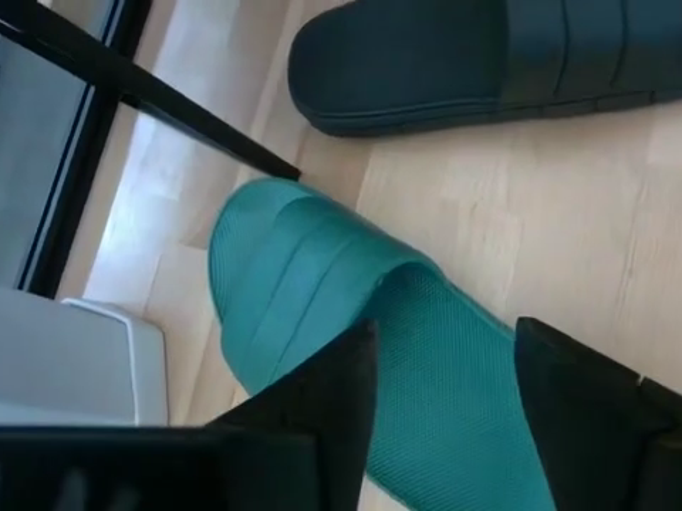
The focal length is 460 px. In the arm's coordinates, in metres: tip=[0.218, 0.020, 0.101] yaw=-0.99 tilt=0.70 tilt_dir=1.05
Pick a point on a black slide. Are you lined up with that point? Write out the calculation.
Black slide: pixel (407, 66)
Spot straight below the gripper: (501, 361)
Offset right in the picture ≈ -0.034 m
Offset up in the picture ≈ 0.143 m
Picture right, in the arm's axes = (cos(yaw), sin(yaw)) = (cos(-0.99), sin(-0.99)) = (0.549, -0.836)
Picture up, in the arm's axes = (-sin(yaw), cos(yaw)) = (0.836, 0.549)
Move = offset right × picture right + offset up × picture up = -0.034 × (0.549, -0.836) + 0.143 × (0.836, 0.549) = (0.101, 0.107) m
Target = tip + move = (0.218, 0.020) + (0.101, 0.107) = (0.319, 0.127) m
Distance to move = √(0.101² + 0.107²) = 0.147 m
Lined up (within 0.02 m)? 0.147 ≥ 0.02, so no
